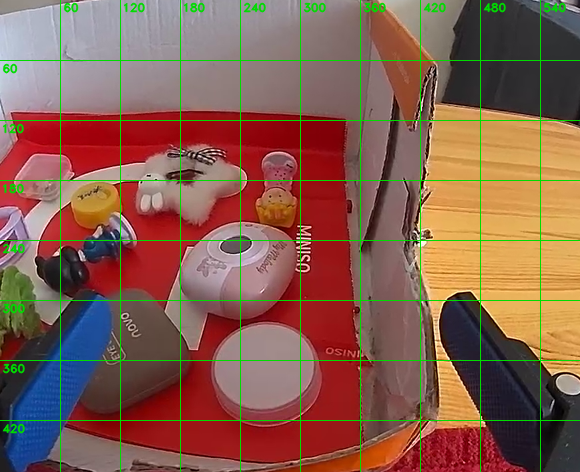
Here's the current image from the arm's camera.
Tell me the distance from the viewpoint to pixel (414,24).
about 109.6 cm
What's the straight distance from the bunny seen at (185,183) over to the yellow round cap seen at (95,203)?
about 5.3 cm
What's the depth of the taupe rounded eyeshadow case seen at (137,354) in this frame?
about 13.9 cm
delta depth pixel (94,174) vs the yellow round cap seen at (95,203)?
about 4.0 cm
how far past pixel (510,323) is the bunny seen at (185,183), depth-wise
about 4.2 cm
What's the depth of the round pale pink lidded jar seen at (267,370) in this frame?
about 14.1 cm
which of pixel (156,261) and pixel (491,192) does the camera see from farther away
pixel (491,192)
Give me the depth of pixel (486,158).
about 29.8 cm
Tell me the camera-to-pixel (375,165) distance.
about 20.0 cm
